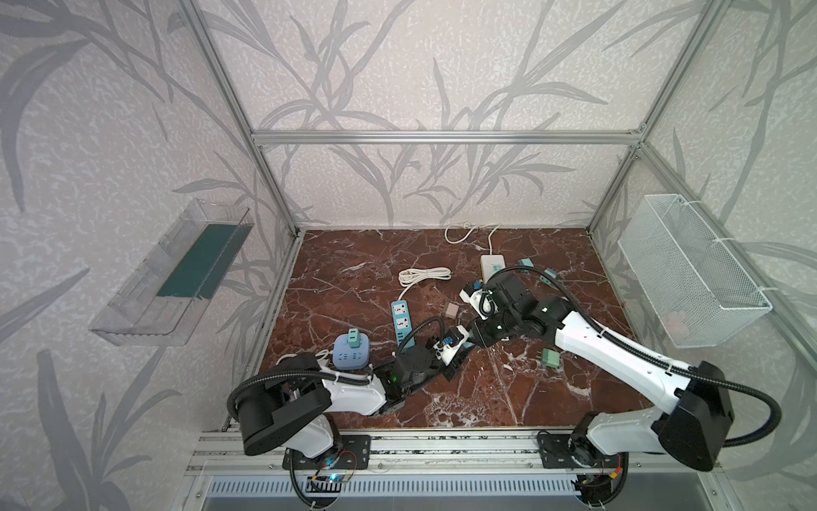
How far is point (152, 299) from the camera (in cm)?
65.0
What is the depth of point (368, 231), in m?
1.25
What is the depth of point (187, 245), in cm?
74.5
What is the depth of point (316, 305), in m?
1.03
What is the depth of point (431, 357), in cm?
71.4
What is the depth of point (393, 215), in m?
1.25
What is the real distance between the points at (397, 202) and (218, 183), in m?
0.57
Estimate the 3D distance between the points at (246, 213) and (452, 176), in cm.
66.1
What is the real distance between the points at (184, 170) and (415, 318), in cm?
71.7
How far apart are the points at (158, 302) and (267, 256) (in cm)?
47.1
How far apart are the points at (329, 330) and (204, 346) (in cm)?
31.7
